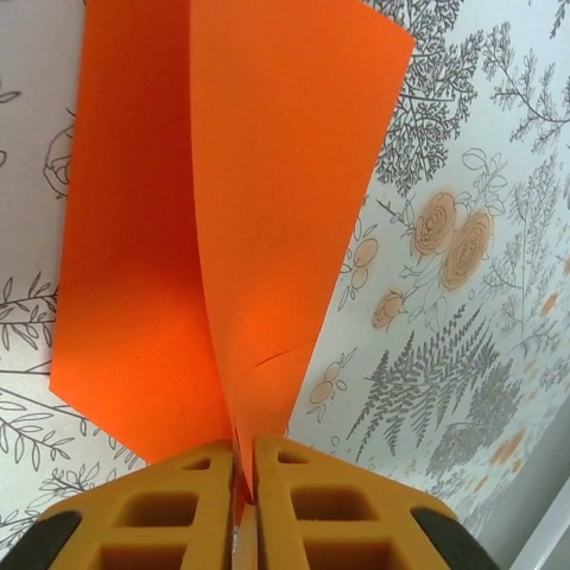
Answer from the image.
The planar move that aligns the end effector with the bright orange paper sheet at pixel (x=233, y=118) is three millimetres left and sixty-one millimetres up.
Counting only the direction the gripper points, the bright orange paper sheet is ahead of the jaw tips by forty millimetres.
